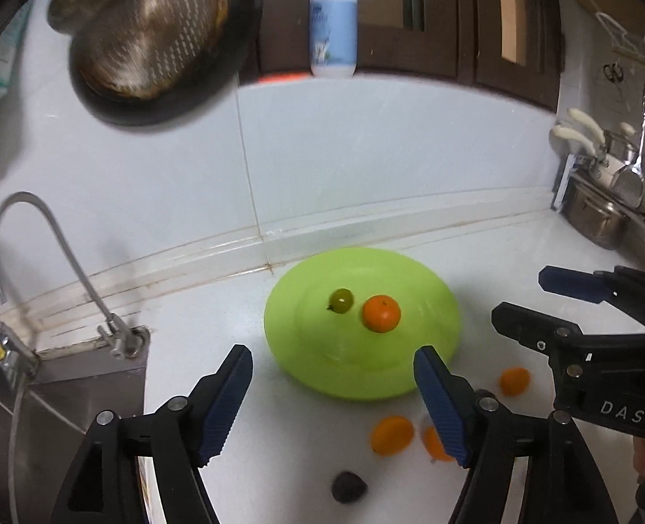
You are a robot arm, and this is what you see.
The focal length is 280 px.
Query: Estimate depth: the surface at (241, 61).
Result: Approximately 22.4 centimeters
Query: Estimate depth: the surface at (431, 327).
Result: Approximately 27.4 centimeters
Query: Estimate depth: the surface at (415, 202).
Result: Approximately 41.6 centimeters
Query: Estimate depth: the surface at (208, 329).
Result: Approximately 30.4 centimeters
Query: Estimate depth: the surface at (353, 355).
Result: Approximately 26.3 centimeters
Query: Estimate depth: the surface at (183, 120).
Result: Approximately 25.1 centimeters
